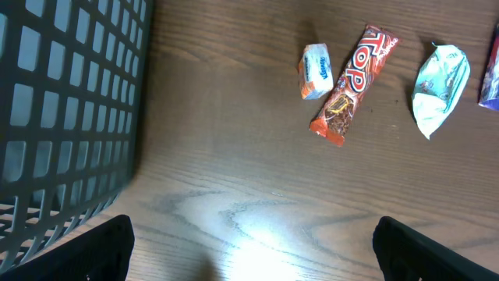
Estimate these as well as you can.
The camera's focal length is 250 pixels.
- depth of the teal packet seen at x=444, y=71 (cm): 31.7
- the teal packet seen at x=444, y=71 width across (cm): 5.5
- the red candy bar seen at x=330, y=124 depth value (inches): 13.4
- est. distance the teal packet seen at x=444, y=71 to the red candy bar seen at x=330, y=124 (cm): 15.6
